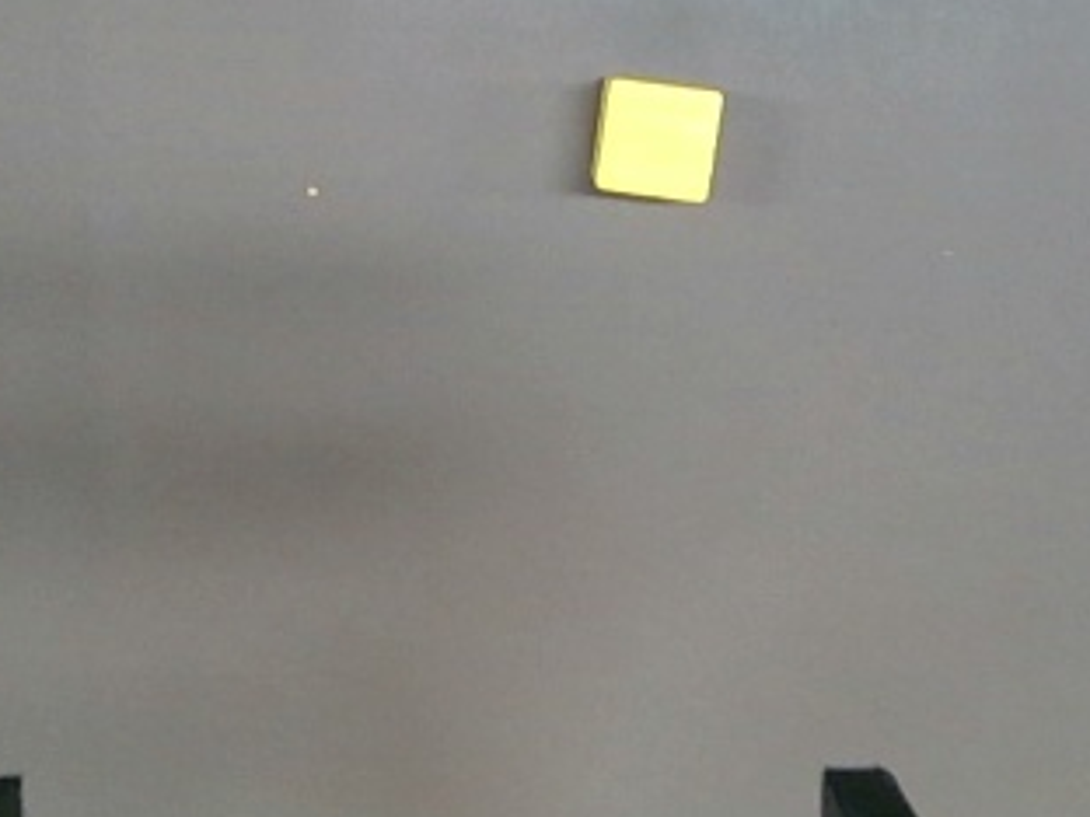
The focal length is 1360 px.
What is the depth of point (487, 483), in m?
0.67
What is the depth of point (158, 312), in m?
0.66
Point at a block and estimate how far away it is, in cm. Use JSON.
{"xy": [662, 141], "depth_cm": 58.9}
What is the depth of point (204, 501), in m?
0.67
